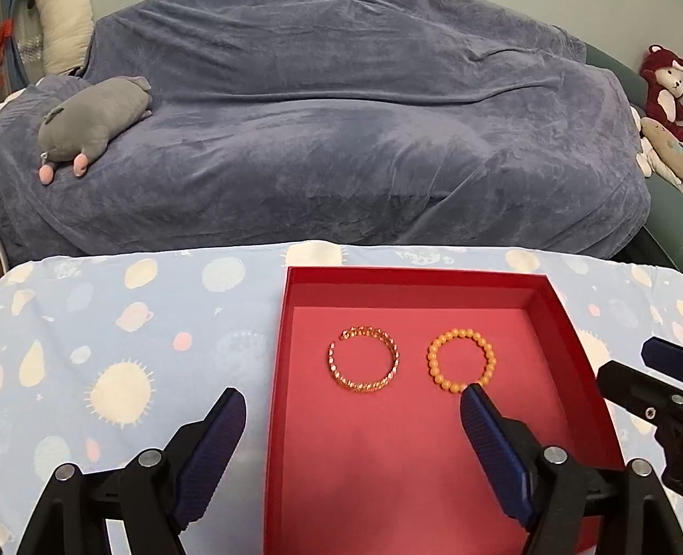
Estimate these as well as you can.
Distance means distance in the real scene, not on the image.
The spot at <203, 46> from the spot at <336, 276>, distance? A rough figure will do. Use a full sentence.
Going straight from the spot at <203, 46> to the spot at <336, 276> covers 1077 millimeters.
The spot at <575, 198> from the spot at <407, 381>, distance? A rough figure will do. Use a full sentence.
Going straight from the spot at <575, 198> to the spot at <407, 381> covers 850 millimeters.
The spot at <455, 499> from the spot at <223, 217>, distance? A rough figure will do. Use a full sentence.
Going straight from the spot at <455, 499> to the spot at <223, 217> covers 700 millimeters.
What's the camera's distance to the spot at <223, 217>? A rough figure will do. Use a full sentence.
The camera sees the spot at <223, 217> at a depth of 716 millimeters.
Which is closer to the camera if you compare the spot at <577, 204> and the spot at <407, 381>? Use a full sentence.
Comparing the spot at <577, 204> with the spot at <407, 381>, the nearer to the camera is the spot at <407, 381>.
